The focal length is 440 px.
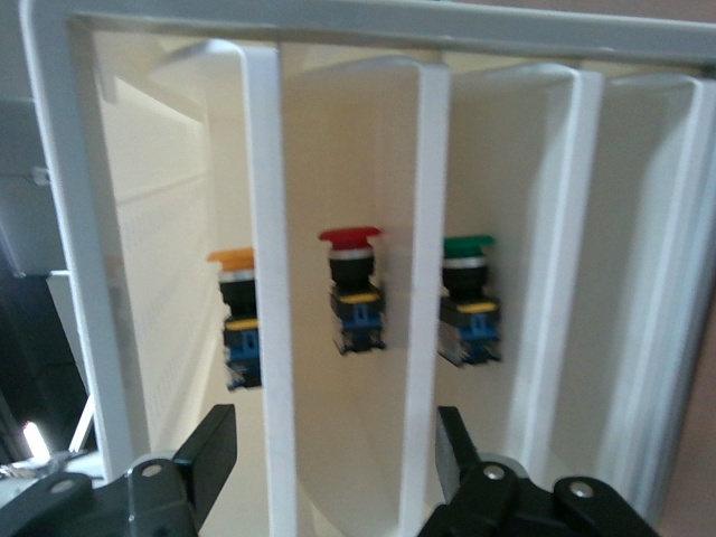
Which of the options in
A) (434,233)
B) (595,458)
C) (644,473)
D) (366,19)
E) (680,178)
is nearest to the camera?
(366,19)

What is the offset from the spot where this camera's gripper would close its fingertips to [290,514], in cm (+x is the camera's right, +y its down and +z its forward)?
(-2.0, 4.1, 2.1)

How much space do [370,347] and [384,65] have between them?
0.17 metres

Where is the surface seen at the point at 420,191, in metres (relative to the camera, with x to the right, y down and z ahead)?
(0.025, -0.034, 0.182)

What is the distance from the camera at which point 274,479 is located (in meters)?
0.18

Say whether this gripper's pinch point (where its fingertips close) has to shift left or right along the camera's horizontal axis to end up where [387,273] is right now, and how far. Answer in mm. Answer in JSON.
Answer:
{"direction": "right", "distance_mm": 26}

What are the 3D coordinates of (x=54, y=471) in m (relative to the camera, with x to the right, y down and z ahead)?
(-0.428, 0.276, 0.599)

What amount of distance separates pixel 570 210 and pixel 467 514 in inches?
6.10

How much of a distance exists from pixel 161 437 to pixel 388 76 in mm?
209

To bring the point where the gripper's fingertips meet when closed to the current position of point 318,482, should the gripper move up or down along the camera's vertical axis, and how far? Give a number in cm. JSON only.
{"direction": "down", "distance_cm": 7.8}

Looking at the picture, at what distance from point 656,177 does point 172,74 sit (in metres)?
0.24

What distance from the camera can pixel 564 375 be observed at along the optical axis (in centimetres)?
29.3

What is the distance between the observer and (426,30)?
0.16 metres

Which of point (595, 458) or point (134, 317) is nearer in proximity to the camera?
point (134, 317)

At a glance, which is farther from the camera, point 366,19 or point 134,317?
point 134,317

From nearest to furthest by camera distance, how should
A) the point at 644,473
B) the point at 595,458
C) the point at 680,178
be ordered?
the point at 680,178 < the point at 644,473 < the point at 595,458

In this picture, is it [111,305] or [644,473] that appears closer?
[111,305]

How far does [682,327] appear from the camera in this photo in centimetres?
22.5

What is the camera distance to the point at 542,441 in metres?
0.23

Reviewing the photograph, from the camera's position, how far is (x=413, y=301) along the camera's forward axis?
0.20 m

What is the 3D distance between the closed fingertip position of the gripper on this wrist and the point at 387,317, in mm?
114

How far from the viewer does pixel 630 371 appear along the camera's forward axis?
0.25 metres

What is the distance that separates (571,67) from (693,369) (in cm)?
17.3

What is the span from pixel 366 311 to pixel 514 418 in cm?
10.6

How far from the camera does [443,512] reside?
8.8 centimetres

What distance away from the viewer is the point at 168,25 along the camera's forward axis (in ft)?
0.47

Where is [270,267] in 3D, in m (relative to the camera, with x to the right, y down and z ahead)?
(-0.033, -0.002, 0.159)
